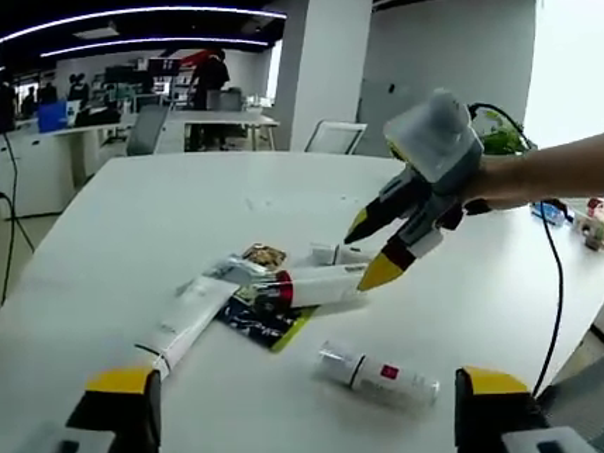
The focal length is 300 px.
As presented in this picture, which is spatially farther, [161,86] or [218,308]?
[161,86]

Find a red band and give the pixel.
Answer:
(285, 289)

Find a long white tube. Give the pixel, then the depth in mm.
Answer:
[187,321], 284 mm

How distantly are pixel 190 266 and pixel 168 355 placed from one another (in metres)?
0.191

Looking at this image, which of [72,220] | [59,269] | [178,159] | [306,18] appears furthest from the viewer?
[306,18]

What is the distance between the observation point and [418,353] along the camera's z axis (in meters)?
0.301

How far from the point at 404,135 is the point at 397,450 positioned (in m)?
0.273

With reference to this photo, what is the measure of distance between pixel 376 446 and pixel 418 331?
0.570 ft

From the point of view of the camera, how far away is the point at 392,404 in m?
0.237

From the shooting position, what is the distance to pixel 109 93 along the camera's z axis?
4.427 m

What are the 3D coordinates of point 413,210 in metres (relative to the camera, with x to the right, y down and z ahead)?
(0.124, -0.019, 0.316)

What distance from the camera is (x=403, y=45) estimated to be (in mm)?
3043

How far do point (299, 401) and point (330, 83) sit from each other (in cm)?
307.0

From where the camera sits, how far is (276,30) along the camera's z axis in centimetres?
520.8

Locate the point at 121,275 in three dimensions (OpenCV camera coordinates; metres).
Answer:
(-0.261, 0.067, 0.369)

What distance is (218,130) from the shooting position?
3.302 metres

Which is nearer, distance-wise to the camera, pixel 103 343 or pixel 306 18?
pixel 103 343

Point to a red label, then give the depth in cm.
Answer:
(389,373), 24.0 cm

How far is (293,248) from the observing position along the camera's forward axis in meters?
0.496

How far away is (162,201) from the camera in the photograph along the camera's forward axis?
616mm
